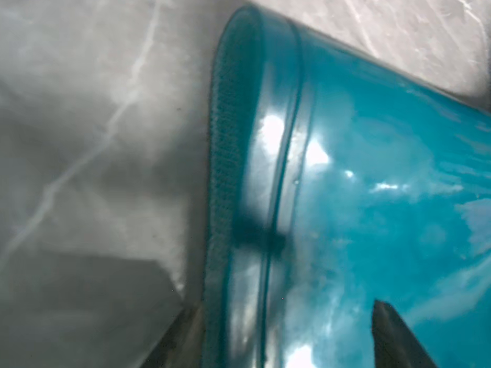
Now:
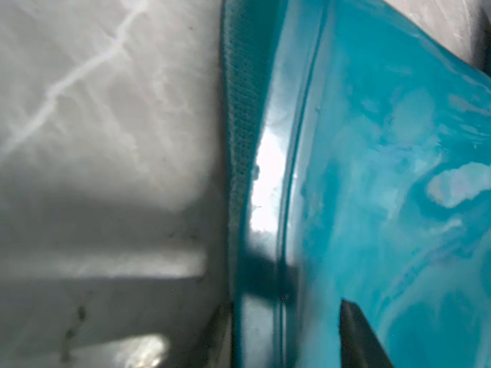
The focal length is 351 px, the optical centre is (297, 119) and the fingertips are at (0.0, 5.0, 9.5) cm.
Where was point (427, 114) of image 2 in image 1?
[424, 167]
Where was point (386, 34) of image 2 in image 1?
[374, 98]
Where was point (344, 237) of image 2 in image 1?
[332, 296]
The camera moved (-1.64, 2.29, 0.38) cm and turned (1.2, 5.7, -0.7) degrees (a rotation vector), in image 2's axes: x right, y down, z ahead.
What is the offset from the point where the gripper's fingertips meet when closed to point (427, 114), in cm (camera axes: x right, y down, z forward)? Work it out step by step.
In image 1: (424, 167)
Lens distortion: small
Corrected for the turn = (424, 167) rotated by (-1.2, -5.7, 0.7) degrees = (385, 174)
Shift in y = 174 − 114 = 60 px
Pixels from centre = 174 − 119 = 55 px
Depth = (focal length × move down − pixels from centre × move ahead) ÷ shift = (351 × 2.29 − 55 × 0.38) ÷ 60 = (803.79 − 20.9) ÷ 60 = 782.89 ÷ 60 = 13.0 cm
Right of the camera = (x − centre x) × depth ÷ focal length = (427 − 297) × 13.0 ÷ 351 = 4.8 cm
Down from the camera = (y − centre y) × depth ÷ focal length = (114 − 119) × 13.0 ÷ 351 = -0.2 cm
Offset = (right, down, depth) − fingertips = (4.8, -0.2, 13.0) − (0.0, 5.0, 9.5) = (4.8, -5.2, 3.5) cm
Between the fingers? no
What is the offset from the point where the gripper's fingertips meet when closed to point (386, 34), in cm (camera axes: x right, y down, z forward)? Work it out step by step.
In image 1: (374, 98)
Lens distortion: small
Corrected for the turn = (374, 98) rotated by (-1.2, -5.7, 0.7) degrees = (338, 106)
Shift in y = 106 − 34 = 72 px
Pixels from centre = 106 − 119 = -13 px
Depth = (focal length × move down − pixels from centre × move ahead) ÷ shift = (351 × 2.29 − (-13) × 0.38) ÷ 72 = (803.79 − (-4.94)) ÷ 72 = 808.73 ÷ 72 = 11.2 cm
Right of the camera ≈ 2.8 cm
Down from the camera ≈ -2.5 cm
Offset = (right, down, depth) − fingertips = (2.8, -2.5, 11.2) − (0.0, 5.0, 9.5) = (2.8, -7.5, 1.7) cm
Between the fingers? no
